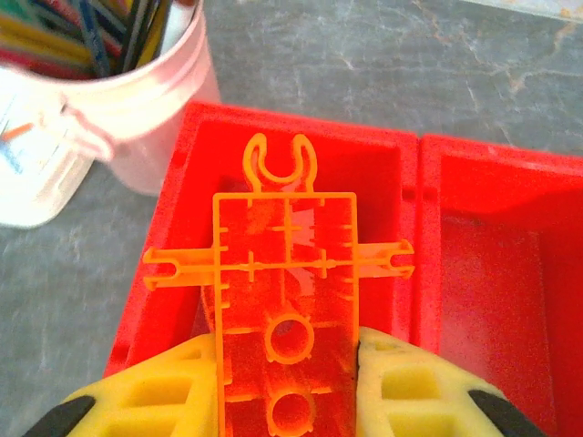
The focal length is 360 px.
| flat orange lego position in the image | (287, 273) |
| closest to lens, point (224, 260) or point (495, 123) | point (224, 260) |
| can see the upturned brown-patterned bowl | no |
